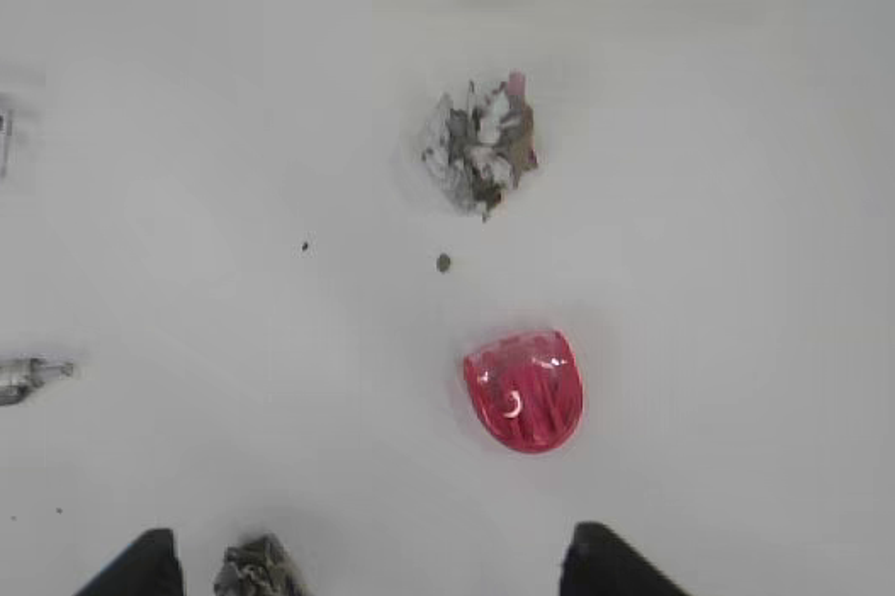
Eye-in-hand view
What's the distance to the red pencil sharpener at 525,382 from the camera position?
Depth: 28.2 cm.
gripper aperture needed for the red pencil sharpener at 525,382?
Something like 3.7 cm.
